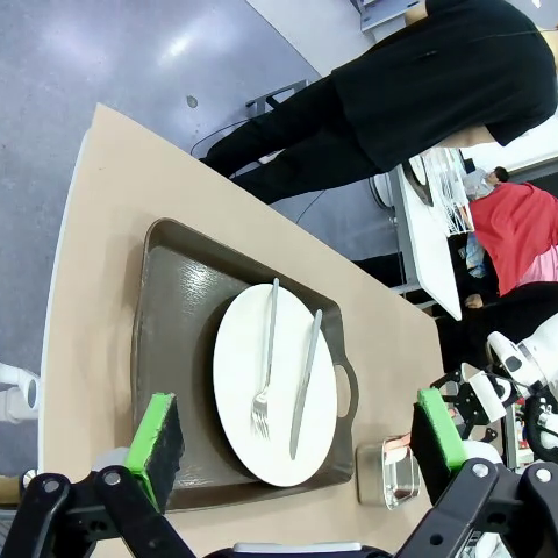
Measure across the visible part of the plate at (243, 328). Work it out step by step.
True size ≈ 25.3 cm
Opposite edges: (264, 284), (284, 486)
Size in the image = sqrt((284 - 264)^2 + (486 - 284)^2) = 203 px
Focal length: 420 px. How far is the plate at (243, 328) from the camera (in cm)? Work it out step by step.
Distance = focal length * true size / size in the image = 420 * 25.3 / 203 = 52.3 cm
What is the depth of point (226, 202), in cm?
55.4
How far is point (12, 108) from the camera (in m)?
1.105
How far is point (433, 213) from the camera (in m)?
1.721
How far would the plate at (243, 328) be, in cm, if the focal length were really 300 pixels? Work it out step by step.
Distance = focal length * true size / size in the image = 300 * 25.3 / 203 = 37.4 cm
